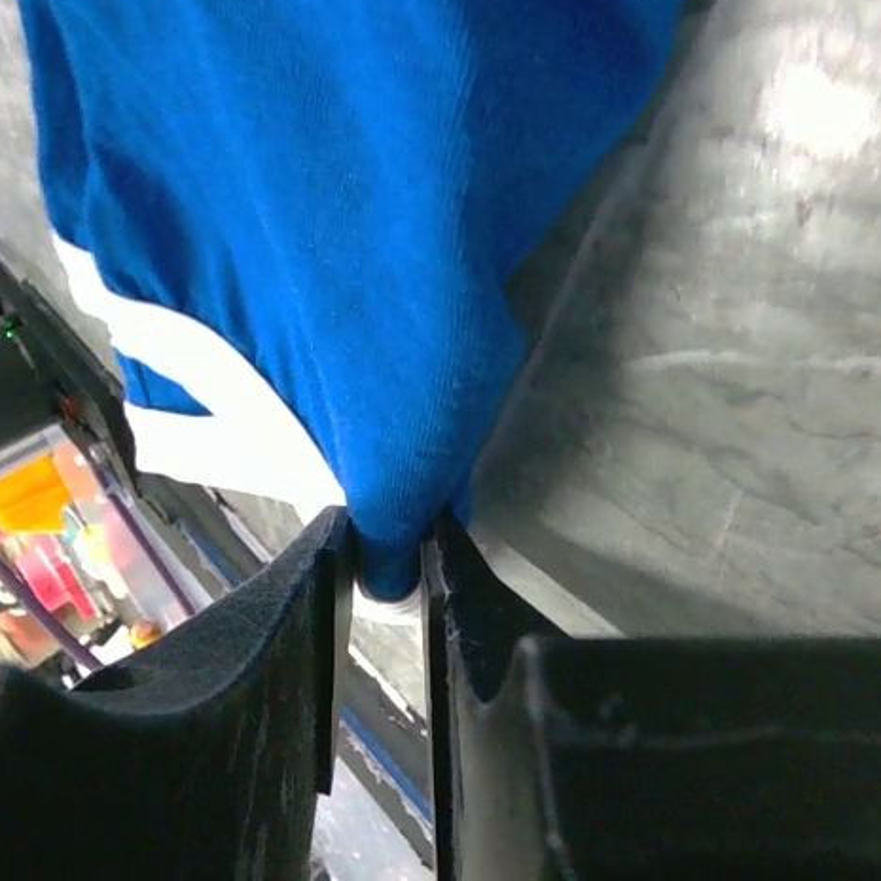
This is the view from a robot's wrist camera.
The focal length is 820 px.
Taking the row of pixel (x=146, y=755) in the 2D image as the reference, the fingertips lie above it.
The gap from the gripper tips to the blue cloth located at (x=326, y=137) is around 7.2 cm.
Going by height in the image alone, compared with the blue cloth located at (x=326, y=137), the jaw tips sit lower.
